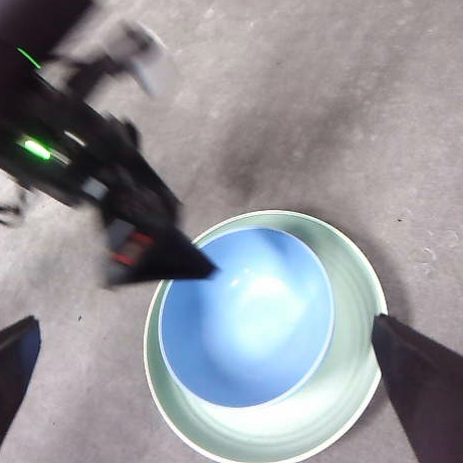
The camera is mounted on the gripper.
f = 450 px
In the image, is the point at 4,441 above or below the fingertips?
In the image, the point at 4,441 is below the fingertips.
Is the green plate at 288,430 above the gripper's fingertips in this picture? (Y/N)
N.
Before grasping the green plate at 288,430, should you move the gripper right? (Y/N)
Y
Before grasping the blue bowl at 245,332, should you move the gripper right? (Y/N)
Y
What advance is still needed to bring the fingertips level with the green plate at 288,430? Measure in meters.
Roughly 0.15 m.
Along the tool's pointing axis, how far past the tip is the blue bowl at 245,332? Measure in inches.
The blue bowl at 245,332: 9 in.
